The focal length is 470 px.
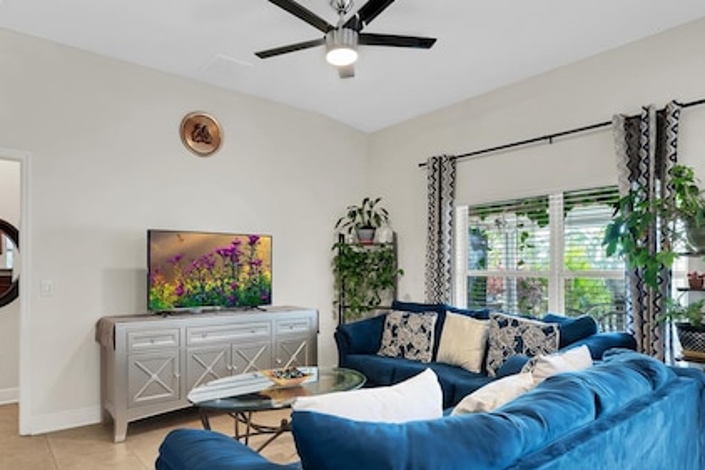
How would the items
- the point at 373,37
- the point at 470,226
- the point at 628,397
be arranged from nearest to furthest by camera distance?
the point at 628,397, the point at 373,37, the point at 470,226

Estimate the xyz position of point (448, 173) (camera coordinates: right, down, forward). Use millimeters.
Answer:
(929, -592, 4686)

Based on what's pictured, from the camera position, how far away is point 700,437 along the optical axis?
207cm

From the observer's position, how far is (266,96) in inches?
184

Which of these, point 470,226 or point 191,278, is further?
point 470,226

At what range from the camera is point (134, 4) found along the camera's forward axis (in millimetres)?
3031

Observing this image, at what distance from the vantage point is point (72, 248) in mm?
3523

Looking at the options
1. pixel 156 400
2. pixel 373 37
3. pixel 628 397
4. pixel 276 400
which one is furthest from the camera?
pixel 156 400

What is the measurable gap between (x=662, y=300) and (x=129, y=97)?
430 centimetres

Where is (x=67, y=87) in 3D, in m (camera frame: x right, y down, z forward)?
(-2.23, -1.14, 3.58)

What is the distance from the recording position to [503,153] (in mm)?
4358

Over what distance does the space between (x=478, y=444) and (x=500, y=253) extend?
3.55 metres

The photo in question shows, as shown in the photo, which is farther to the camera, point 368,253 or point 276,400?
point 368,253

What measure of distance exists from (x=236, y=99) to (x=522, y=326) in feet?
10.7

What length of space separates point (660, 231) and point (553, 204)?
0.93 m

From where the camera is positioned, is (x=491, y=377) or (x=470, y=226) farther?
(x=470, y=226)

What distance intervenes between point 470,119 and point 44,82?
12.0 feet

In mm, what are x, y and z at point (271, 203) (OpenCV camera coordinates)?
(-842, -311, 4745)

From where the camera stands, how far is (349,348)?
410 centimetres

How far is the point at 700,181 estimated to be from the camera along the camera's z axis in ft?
10.6

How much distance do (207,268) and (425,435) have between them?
10.5 feet

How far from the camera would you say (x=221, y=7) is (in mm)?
3073

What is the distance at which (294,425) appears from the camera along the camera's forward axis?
1097 millimetres
